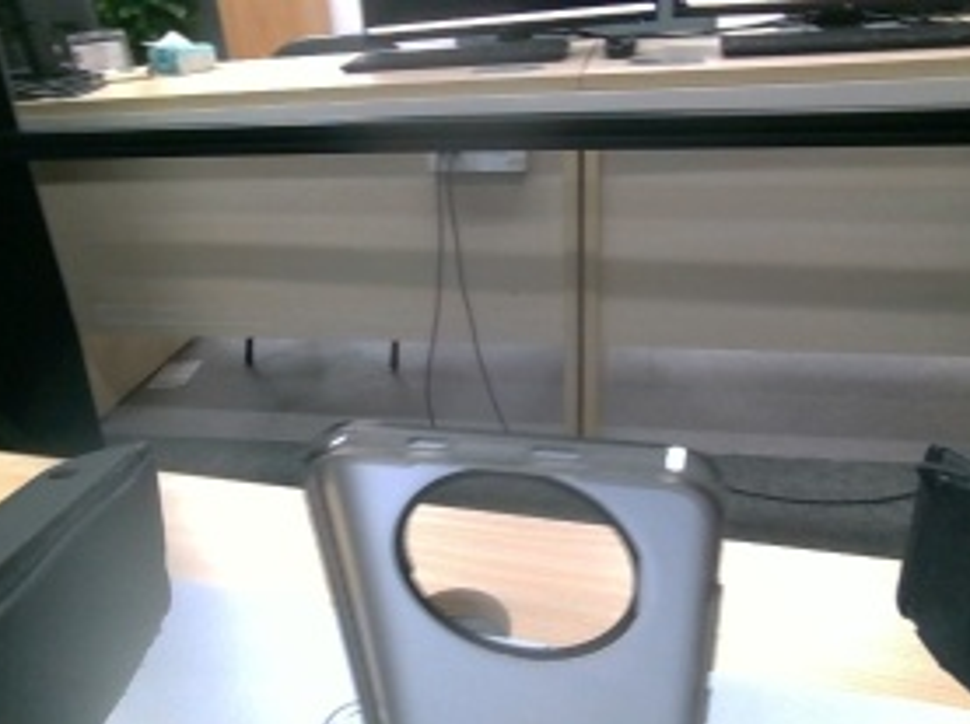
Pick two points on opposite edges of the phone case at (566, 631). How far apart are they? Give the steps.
Real size ≈ 8.0 cm
Edges: (344, 631), (712, 631)
Size in the image = 712 - 344 = 368 px
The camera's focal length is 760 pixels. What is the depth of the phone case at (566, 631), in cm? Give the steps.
Depth = focal length × real size / size in the image = 760 × 8.0 / 368 = 16.5 cm
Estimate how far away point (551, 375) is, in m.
1.85
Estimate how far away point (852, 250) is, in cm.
127.5
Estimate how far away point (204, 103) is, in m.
1.32
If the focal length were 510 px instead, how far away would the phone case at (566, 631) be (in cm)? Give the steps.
Depth = focal length × real size / size in the image = 510 × 8.0 / 368 = 11.1 cm
